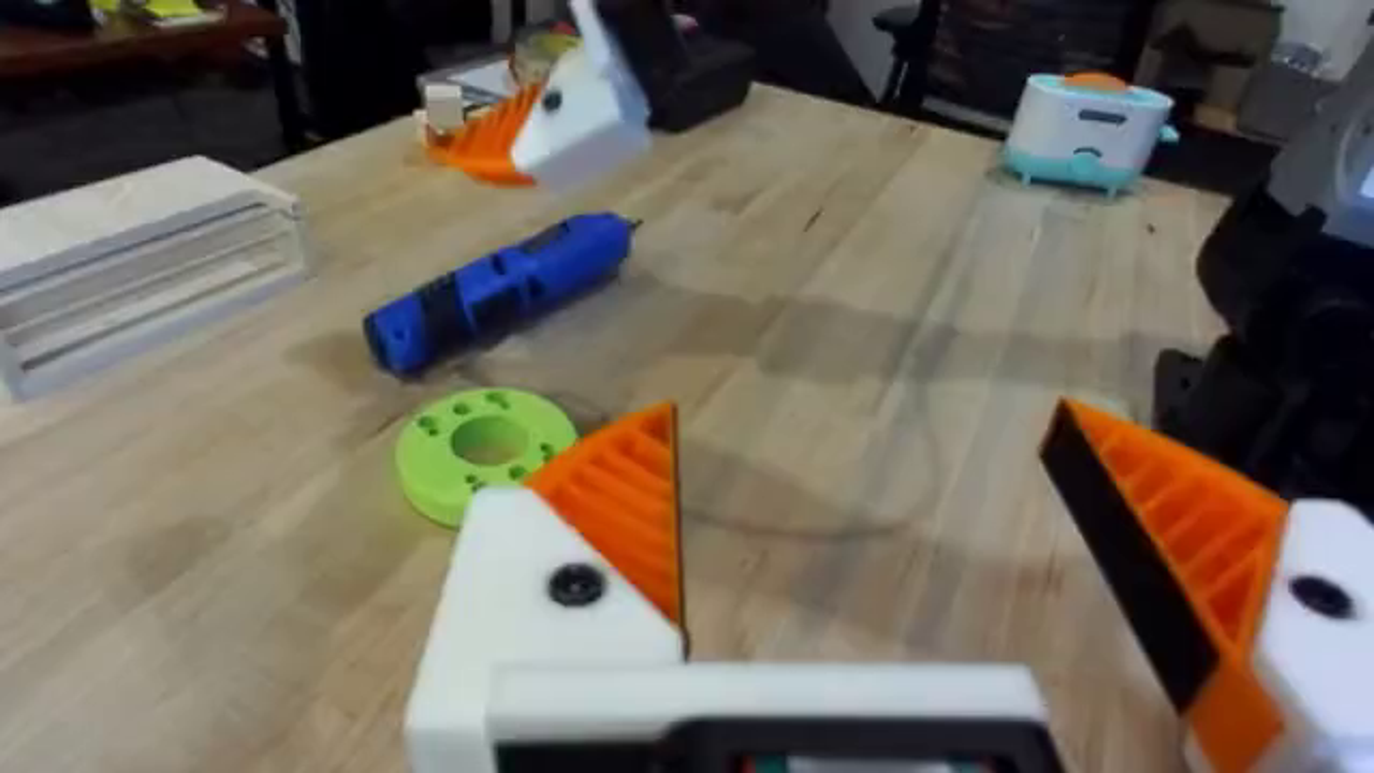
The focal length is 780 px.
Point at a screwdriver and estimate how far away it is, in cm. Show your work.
Position in the image: (505, 284)
Endpoints: (487, 254), (522, 327)
Apparent size = sqrt((522 - 487)^2 + (327 - 254)^2) = 81 px
Actual size: about 5.2 cm
Depth = focal length * actual size / apparent size = 780 * 5.2 / 81 = 50.1 cm
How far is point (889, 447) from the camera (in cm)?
44.3
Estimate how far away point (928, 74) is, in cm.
172.0
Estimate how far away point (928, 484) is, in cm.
42.1
